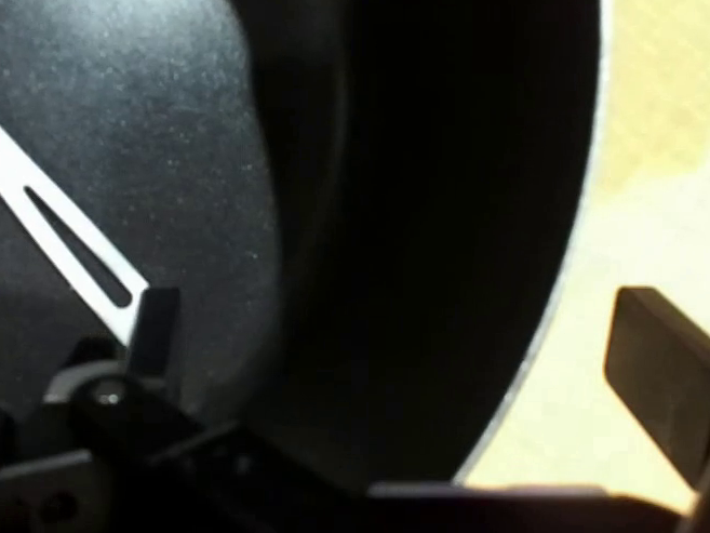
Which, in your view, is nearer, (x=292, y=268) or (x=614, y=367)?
(x=614, y=367)

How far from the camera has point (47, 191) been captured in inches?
6.75

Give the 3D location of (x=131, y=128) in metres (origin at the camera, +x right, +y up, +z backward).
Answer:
(-0.053, 0.033, -0.180)

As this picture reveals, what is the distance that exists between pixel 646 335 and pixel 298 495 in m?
0.09

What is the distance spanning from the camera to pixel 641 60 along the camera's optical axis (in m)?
0.24

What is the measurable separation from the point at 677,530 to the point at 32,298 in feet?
0.45

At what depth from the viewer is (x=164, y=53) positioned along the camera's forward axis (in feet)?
0.60

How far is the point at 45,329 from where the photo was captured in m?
0.18

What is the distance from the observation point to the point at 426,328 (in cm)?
16.8

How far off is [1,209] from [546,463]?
164 mm

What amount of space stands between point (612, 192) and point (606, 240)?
0.045 feet

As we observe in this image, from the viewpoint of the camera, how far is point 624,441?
0.25m

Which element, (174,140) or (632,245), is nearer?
(174,140)

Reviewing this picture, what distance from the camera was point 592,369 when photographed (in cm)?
24.1

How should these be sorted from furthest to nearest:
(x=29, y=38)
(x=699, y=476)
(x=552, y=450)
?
(x=552, y=450) > (x=29, y=38) > (x=699, y=476)

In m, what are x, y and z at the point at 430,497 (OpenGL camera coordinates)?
(0.009, -0.028, -0.100)

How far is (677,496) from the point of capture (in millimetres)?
256

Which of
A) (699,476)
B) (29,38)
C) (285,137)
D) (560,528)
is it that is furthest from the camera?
(285,137)

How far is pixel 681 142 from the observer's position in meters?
0.25

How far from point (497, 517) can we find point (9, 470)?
6.3 cm

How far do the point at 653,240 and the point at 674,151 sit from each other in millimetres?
27

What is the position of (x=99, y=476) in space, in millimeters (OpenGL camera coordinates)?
(-36, -29, -109)

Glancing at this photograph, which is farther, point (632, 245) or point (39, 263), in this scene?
point (632, 245)
